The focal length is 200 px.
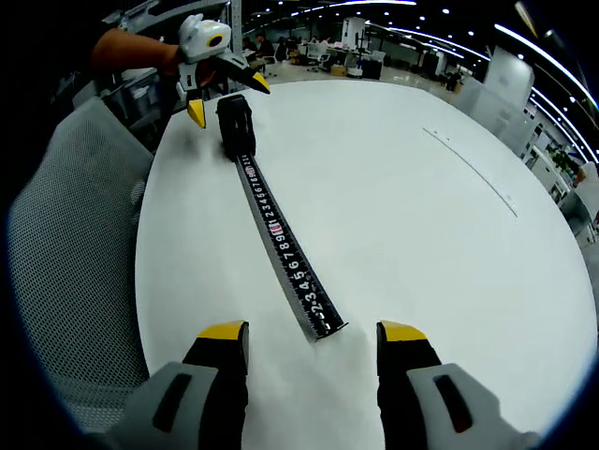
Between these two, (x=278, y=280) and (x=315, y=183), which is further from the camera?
(x=315, y=183)

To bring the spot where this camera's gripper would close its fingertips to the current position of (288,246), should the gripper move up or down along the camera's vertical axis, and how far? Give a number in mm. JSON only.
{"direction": "up", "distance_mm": 48}

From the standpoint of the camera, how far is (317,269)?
0.177 m

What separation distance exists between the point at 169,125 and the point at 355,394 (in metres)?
0.626

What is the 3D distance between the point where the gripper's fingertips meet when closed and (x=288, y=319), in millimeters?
33

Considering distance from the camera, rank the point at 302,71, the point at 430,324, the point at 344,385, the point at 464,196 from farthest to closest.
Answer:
the point at 302,71 > the point at 464,196 > the point at 430,324 > the point at 344,385

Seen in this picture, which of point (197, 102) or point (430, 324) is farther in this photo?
point (197, 102)

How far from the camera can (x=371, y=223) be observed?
21.0cm

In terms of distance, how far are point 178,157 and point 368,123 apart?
1.239 ft

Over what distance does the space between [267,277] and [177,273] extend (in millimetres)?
95

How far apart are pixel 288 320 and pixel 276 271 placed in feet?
0.149

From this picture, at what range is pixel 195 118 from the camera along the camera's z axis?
0.220m

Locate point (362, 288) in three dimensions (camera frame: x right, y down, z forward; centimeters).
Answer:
(5.0, 5.1, 16.8)

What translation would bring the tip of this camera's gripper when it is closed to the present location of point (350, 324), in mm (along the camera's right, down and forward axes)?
(32, 16, 24)

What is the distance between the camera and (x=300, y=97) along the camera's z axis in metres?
0.442

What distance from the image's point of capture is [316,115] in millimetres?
366

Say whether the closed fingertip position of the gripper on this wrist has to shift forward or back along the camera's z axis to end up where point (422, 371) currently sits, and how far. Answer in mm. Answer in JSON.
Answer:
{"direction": "back", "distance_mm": 74}

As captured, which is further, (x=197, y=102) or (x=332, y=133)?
(x=332, y=133)

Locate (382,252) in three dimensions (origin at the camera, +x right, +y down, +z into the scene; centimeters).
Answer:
(7.6, 2.2, 18.9)

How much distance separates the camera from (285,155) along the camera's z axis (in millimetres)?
275

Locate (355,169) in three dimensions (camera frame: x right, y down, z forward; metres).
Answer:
(0.068, -0.086, 0.262)

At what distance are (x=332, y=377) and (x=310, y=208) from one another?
0.168 meters

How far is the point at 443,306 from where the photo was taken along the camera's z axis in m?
0.156

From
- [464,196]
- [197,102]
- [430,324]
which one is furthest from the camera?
[464,196]

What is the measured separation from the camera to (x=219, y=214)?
21.0cm

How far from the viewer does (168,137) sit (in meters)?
0.333

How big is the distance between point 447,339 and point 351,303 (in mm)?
111
